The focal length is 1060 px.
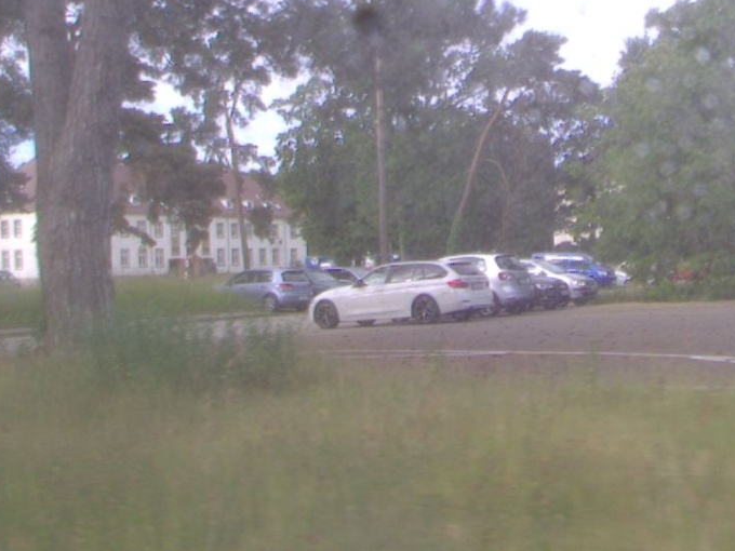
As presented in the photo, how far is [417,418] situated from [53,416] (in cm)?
295

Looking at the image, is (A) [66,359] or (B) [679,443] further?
(A) [66,359]

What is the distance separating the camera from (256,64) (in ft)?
52.6

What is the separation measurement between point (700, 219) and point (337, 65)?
13479 mm

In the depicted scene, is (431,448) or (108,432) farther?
(108,432)

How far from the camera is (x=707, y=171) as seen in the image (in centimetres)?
2572

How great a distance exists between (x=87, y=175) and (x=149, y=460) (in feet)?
20.9

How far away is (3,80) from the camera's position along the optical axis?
6456cm

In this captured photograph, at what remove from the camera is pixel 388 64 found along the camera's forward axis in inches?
610

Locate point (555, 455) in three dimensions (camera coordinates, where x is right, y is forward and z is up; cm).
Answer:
(97, 538, -89)

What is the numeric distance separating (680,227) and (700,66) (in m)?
5.06

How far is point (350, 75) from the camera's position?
17241mm

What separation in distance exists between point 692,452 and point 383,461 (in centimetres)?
170

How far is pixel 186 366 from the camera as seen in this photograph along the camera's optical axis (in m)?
9.35

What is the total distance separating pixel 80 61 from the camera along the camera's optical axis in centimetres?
1231

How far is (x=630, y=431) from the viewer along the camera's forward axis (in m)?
6.46

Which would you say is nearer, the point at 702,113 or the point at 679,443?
the point at 679,443

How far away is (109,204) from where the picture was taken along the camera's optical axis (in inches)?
481

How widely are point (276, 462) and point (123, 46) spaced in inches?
301

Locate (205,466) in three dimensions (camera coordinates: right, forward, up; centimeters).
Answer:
(-94, 642, -108)

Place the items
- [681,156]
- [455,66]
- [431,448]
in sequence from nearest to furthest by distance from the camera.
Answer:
[431,448]
[455,66]
[681,156]

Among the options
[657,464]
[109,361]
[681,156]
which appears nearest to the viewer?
[657,464]

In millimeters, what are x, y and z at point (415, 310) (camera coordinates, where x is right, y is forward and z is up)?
(1141, 24163, -779)
